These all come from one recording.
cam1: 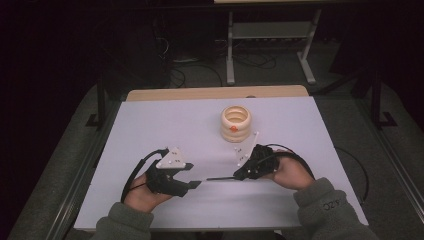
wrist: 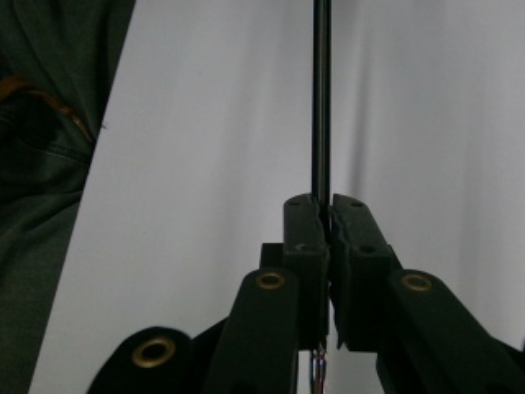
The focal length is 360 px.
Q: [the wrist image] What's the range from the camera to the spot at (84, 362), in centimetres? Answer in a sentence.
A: The spot at (84, 362) lies at roughly 16 cm from the camera.
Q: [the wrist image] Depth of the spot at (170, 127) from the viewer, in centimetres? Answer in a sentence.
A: The camera depth at the spot at (170, 127) is 19 cm.
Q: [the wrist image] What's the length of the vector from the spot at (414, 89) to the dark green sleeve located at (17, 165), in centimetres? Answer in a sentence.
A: Measured point to point, the spot at (414, 89) and the dark green sleeve located at (17, 165) are 29 cm apart.
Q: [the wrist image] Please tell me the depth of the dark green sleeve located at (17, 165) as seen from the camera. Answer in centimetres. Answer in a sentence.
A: The distance between the lens and the dark green sleeve located at (17, 165) is 29 cm.
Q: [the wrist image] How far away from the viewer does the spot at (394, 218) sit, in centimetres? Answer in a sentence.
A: The camera sees the spot at (394, 218) at a depth of 18 cm.
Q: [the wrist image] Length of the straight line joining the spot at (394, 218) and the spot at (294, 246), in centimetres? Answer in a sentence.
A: In the real scene, the spot at (394, 218) and the spot at (294, 246) are separated by 12 cm, point to point.
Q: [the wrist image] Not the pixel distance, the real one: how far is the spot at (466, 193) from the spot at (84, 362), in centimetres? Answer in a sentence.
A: The direct distance between the spot at (466, 193) and the spot at (84, 362) works out to 20 cm.
